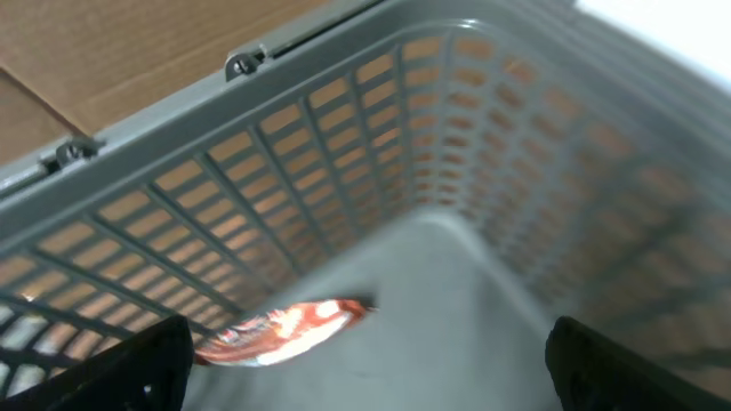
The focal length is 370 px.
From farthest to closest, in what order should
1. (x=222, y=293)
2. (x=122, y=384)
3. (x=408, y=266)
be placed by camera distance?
(x=408, y=266)
(x=222, y=293)
(x=122, y=384)

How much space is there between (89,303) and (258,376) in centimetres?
16.7

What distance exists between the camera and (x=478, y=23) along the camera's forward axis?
241 millimetres

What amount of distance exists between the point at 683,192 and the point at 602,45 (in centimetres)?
8.6

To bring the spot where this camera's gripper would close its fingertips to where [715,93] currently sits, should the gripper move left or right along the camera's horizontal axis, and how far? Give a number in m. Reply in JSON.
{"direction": "right", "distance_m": 0.151}

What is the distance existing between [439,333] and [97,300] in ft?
0.932

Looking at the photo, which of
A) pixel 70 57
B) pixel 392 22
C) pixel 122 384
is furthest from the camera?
pixel 70 57

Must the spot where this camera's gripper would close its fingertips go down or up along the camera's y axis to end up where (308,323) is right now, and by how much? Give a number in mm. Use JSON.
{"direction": "down", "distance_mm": 78}

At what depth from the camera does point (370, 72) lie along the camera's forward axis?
253mm

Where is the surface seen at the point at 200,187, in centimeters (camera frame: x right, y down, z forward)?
(-11.1, -1.2, 24.4)

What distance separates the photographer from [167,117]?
20.0 centimetres

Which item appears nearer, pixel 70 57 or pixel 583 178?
pixel 583 178

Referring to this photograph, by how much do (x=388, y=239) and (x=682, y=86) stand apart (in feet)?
0.934

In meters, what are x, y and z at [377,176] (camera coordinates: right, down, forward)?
(0.008, -0.027, 0.338)

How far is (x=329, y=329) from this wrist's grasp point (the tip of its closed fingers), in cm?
26.9

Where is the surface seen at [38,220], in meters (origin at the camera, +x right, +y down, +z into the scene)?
(-0.178, 0.008, 0.198)

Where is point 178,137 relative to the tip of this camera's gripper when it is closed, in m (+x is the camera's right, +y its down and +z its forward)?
(-0.107, -0.073, 0.114)

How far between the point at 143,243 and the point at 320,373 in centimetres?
20.1

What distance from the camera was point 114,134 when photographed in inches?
7.72

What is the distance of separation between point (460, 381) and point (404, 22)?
0.983ft

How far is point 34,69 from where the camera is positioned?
0.260 m

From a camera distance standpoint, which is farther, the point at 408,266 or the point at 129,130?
the point at 408,266

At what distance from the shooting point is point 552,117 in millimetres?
234

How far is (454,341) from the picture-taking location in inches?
13.83

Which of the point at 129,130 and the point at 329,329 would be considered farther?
the point at 329,329

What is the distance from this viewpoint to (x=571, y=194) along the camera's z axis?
25.2 cm

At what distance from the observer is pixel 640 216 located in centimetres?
21.2
